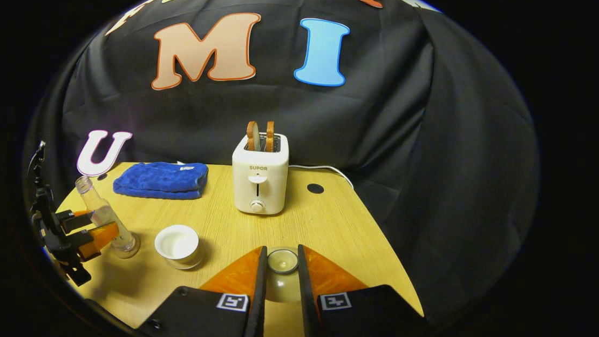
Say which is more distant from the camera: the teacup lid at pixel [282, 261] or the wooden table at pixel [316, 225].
wooden table
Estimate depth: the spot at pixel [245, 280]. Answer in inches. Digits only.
3.3
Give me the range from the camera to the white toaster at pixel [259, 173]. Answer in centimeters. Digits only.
35.0
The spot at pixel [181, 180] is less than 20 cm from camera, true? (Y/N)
N
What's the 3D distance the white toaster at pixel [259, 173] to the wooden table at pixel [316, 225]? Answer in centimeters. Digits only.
20.1
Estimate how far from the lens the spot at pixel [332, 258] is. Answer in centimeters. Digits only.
31.3
